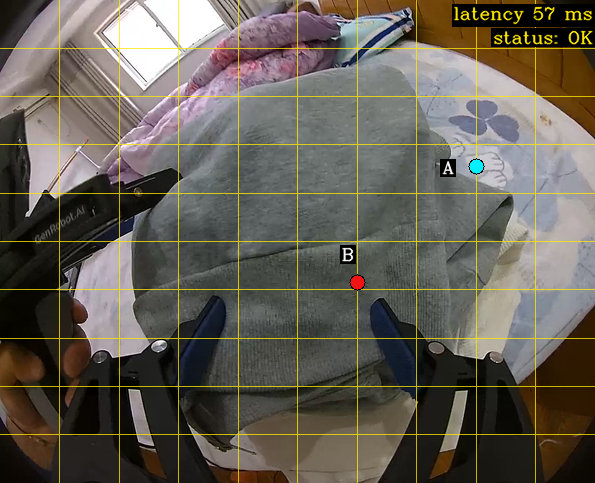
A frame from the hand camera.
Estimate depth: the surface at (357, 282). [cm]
11.0
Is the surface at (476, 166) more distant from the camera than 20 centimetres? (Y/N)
Y.
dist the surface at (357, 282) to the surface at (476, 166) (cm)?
39.6
